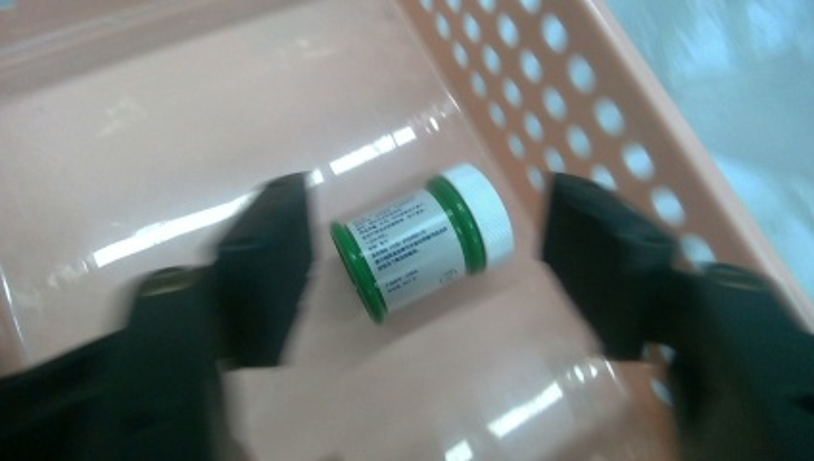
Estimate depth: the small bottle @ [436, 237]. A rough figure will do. Somewhere near 14cm.
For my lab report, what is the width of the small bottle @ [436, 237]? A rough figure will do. Probably around 3cm.
